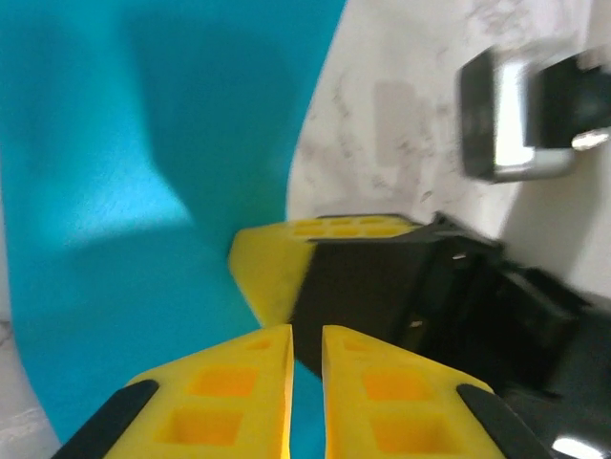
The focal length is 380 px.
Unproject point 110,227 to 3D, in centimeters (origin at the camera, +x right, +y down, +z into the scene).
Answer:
(-5.7, 0.0, 10.9)

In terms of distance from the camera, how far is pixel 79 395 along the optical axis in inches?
4.32

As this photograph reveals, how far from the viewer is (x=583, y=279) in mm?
105

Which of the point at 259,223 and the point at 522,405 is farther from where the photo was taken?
the point at 259,223

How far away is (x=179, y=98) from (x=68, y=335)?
7.8 centimetres

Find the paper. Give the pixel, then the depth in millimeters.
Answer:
(143, 191), 115 millimeters

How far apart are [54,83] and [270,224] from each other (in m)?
0.085

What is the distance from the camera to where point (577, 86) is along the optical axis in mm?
100

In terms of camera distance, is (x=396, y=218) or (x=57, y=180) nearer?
(x=57, y=180)

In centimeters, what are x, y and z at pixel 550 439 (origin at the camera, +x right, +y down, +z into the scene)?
(6.0, 5.2, 9.1)

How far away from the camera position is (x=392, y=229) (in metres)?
0.127

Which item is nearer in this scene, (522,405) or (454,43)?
(522,405)

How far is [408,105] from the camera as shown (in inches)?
8.45

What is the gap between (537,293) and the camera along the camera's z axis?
0.330 feet

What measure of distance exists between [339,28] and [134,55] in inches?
3.76

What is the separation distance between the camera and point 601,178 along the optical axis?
4.00 inches

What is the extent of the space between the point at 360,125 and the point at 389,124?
0.026m

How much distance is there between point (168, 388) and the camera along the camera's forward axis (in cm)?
6.1
